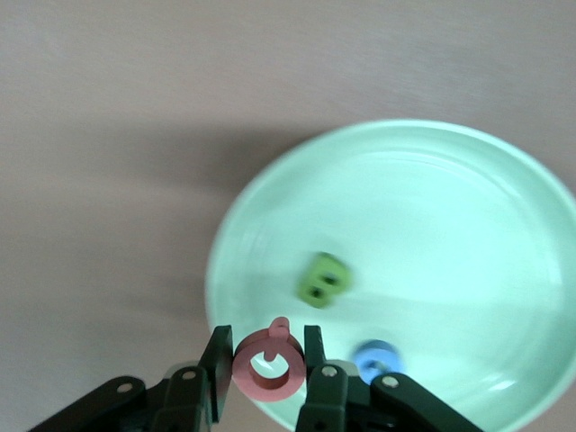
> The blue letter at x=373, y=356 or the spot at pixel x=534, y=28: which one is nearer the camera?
spot at pixel x=534, y=28
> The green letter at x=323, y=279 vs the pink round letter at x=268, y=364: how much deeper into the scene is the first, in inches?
1.6
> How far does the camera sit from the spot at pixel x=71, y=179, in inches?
8.3
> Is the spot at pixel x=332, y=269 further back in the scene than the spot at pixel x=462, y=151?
yes
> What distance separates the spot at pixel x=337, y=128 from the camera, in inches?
7.3
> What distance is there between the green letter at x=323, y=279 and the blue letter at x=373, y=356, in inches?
2.3
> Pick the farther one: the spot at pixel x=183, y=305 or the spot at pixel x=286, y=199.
spot at pixel x=183, y=305
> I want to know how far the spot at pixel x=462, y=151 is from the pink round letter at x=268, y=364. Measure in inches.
5.4
